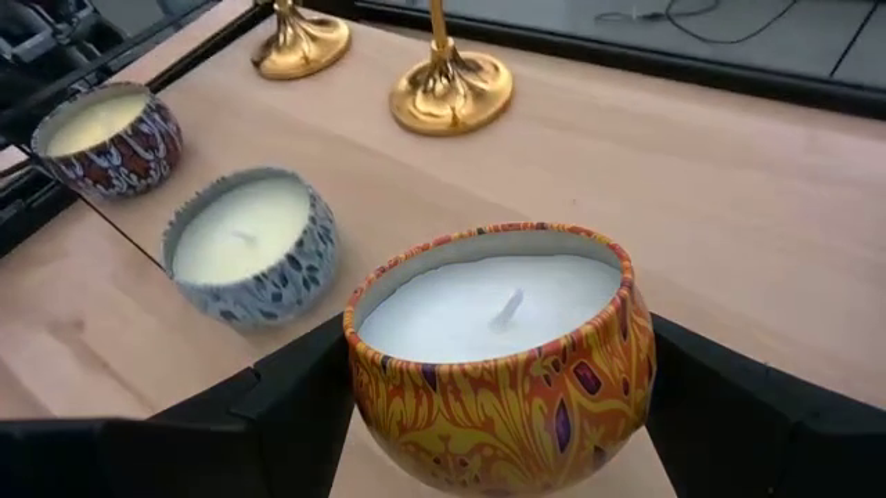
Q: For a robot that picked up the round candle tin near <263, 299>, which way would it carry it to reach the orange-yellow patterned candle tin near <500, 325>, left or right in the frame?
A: right
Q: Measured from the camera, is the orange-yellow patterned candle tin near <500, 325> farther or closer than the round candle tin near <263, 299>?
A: closer
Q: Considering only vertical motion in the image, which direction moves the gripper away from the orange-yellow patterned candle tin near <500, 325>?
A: down
